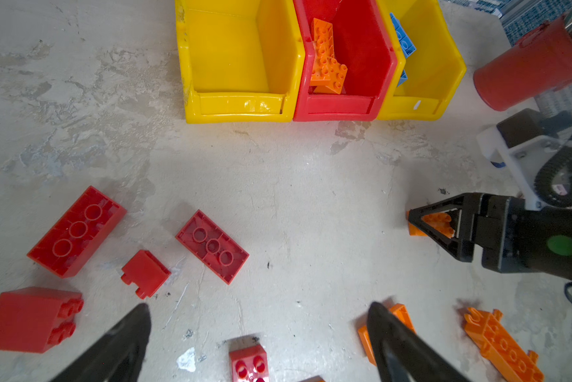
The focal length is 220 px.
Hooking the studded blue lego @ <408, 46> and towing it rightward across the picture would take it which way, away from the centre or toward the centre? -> away from the centre
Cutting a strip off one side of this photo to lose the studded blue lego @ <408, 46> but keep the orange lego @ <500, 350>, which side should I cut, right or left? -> left
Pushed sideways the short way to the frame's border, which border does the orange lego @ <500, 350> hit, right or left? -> right
